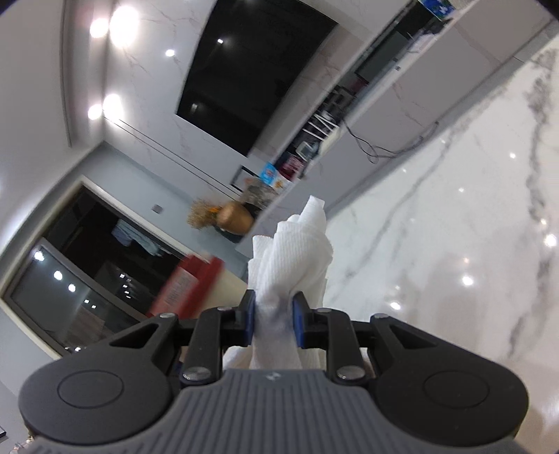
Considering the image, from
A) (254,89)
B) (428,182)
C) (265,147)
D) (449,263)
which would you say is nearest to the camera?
(449,263)

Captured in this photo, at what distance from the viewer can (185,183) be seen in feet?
8.922

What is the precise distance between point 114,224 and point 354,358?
11.648 feet

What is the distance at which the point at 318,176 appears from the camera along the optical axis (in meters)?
1.708

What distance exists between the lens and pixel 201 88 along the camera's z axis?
5.502 feet

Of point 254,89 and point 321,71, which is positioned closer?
point 321,71

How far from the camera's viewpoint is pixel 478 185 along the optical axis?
0.690 feet

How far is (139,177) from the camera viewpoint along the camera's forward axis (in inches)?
109.81

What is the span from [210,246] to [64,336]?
217.0cm

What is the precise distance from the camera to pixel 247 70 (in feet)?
4.841

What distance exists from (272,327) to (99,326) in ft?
10.731

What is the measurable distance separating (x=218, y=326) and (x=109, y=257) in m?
3.568

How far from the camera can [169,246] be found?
2.870 meters

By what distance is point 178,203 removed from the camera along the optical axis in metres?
2.925

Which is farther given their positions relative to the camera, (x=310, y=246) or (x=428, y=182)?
(x=428, y=182)

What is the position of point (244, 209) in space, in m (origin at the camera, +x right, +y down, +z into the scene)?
(-0.304, -0.267, 2.605)

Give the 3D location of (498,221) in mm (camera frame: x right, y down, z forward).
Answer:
(198, -13, 168)

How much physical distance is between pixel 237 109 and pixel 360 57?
0.951 metres

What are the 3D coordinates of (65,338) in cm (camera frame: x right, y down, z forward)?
(-245.0, 119.4, 215.0)

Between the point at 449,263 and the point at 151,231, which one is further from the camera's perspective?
the point at 151,231

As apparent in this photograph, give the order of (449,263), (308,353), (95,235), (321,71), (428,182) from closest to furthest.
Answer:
(308,353)
(449,263)
(428,182)
(321,71)
(95,235)

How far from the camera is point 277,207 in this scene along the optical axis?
2097 millimetres

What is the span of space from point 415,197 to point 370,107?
1.157m
